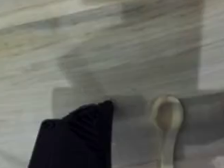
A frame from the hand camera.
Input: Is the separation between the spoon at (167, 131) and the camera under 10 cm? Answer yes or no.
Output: No.
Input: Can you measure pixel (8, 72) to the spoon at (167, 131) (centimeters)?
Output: 13.1 cm.
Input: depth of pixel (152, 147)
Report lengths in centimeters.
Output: 21.0 cm.
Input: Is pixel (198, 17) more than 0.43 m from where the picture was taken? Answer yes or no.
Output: No.
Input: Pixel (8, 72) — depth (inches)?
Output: 7.3 in.
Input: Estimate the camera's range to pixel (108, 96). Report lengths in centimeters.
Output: 19.4 cm.
